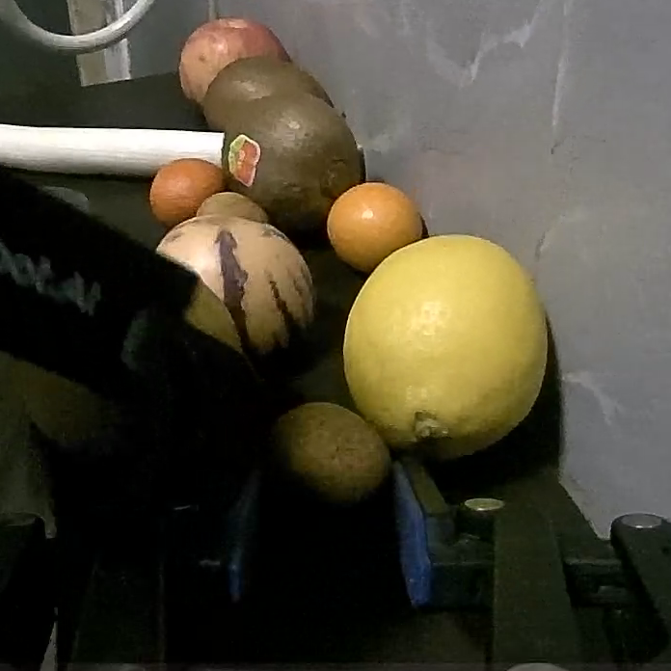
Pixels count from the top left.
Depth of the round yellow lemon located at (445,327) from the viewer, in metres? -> That's 0.167 metres.
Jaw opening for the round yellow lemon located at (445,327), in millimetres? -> Approximately 51 millimetres.
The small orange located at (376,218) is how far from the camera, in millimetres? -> The small orange located at (376,218) sits about 252 millimetres away.
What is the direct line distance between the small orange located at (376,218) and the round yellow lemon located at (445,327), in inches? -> The distance is about 3.6 inches.
